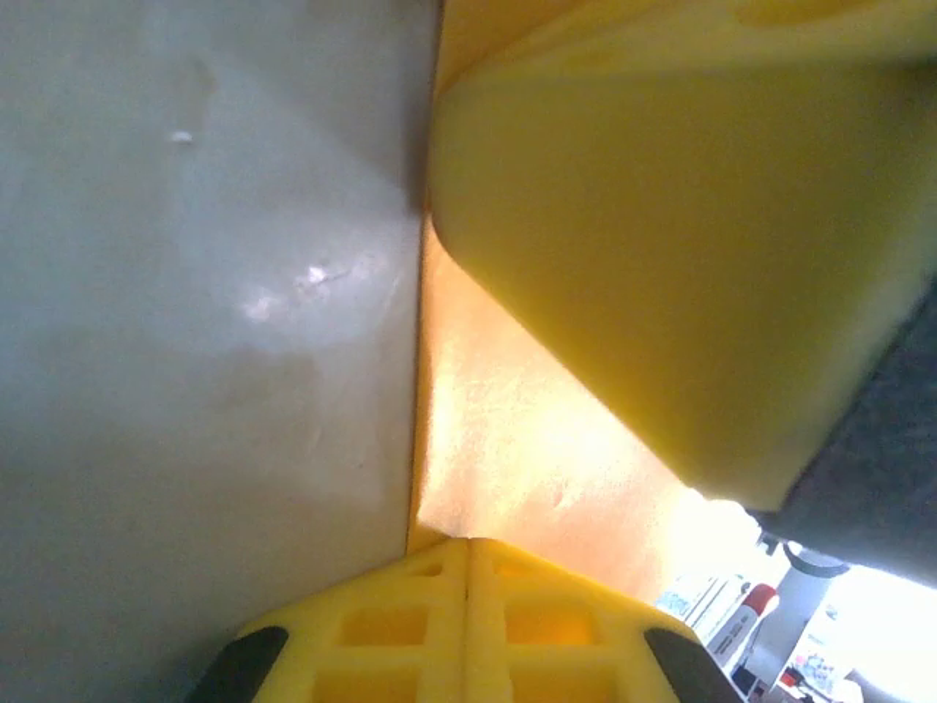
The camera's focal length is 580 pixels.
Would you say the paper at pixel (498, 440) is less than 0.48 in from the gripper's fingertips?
no
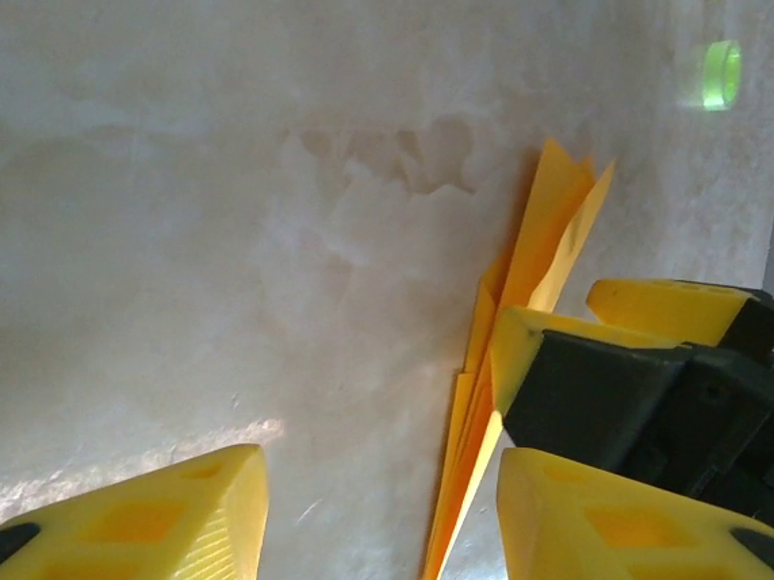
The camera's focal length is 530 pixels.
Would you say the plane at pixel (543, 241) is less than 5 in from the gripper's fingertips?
no
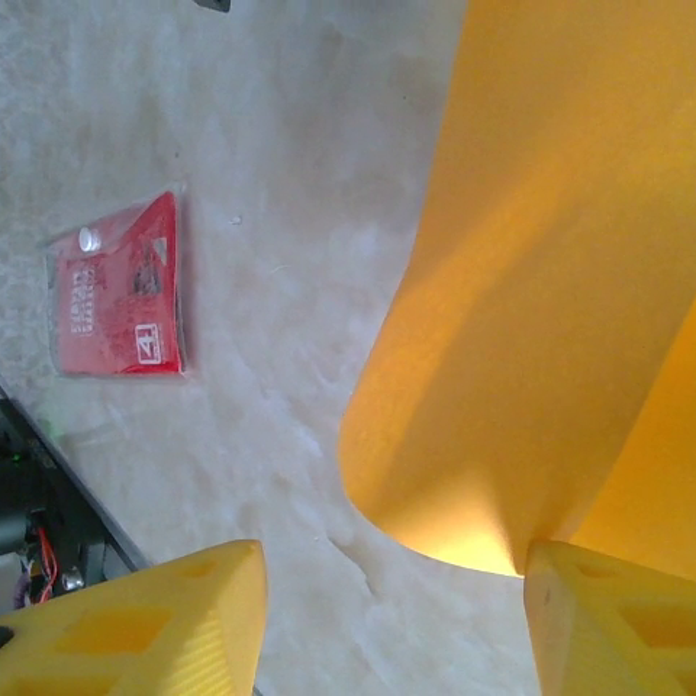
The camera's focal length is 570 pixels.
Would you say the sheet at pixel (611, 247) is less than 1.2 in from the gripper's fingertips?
no
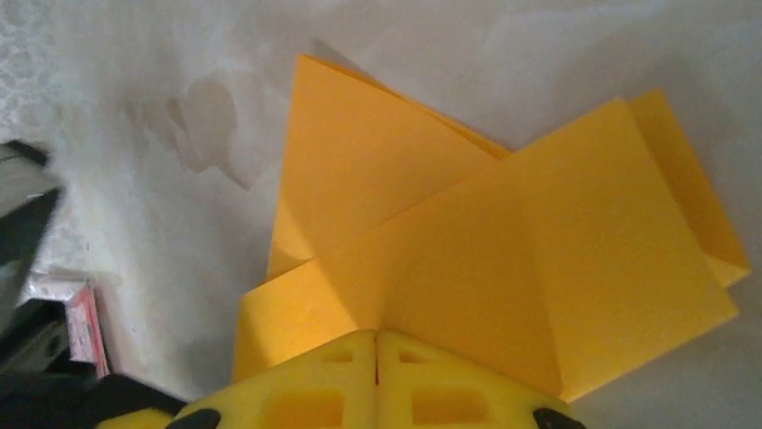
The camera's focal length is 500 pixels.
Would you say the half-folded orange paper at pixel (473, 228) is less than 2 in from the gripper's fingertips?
yes
